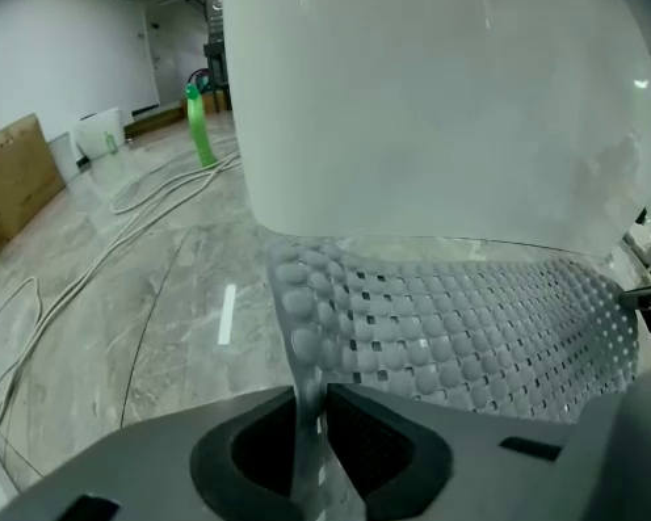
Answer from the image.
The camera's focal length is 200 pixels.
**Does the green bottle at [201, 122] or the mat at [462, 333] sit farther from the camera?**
The more distant is the green bottle.

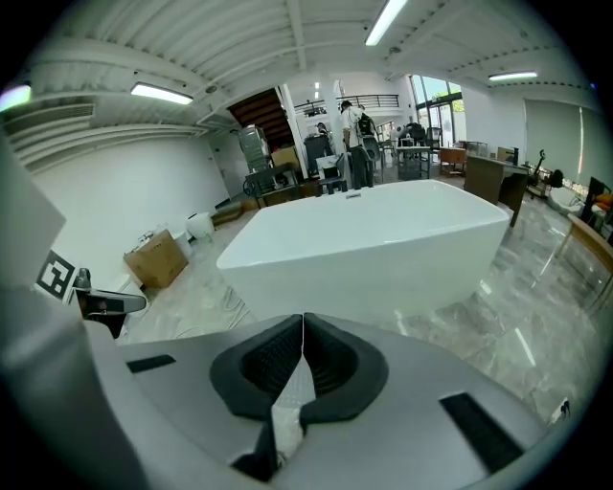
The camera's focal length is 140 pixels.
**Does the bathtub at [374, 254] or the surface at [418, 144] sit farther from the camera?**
The more distant is the surface at [418, 144].

